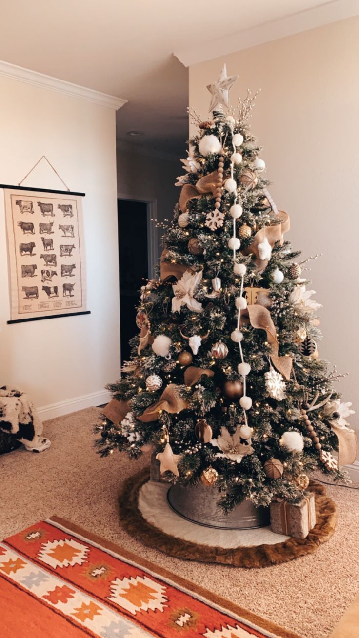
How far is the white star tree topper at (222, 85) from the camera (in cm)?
223.8
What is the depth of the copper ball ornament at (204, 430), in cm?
203.3
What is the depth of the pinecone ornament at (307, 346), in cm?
225.2
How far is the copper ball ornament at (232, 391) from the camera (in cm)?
204.5
